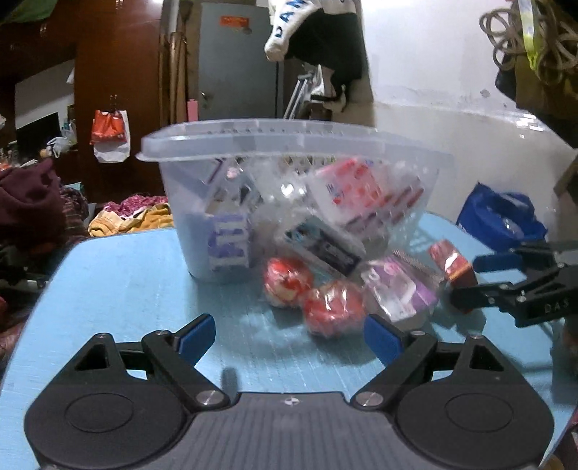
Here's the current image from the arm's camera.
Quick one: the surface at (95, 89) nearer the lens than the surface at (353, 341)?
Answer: No.
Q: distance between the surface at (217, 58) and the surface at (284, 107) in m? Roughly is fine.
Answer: 0.8 metres.
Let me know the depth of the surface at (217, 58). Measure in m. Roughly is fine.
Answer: 1.9 metres.
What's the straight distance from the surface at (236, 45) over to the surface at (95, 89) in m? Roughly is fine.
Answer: 1.3 metres.
